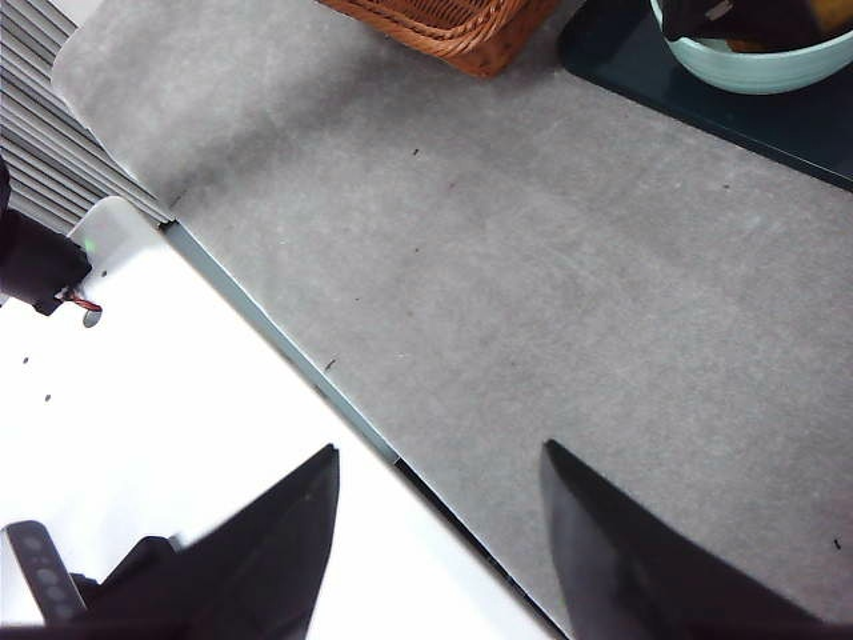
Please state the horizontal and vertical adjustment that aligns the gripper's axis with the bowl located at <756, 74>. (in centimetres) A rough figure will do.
It's 15 centimetres right and 8 centimetres up.
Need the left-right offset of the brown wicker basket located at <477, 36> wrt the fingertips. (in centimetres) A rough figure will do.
Around 2 centimetres right.
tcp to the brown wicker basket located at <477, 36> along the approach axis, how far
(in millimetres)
278 millimetres.
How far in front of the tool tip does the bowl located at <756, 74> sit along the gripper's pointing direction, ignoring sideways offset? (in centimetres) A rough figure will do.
21 centimetres from the fingertips.
